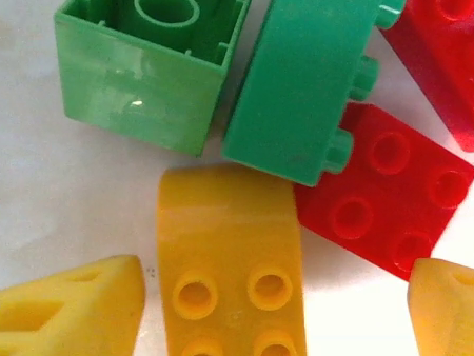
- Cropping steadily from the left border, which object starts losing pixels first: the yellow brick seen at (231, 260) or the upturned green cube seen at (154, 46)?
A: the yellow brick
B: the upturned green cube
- B
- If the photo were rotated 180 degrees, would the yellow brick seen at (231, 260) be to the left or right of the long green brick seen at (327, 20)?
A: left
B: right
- B
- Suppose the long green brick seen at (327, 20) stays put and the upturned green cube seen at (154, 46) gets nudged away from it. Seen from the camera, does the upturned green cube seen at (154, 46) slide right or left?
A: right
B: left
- B
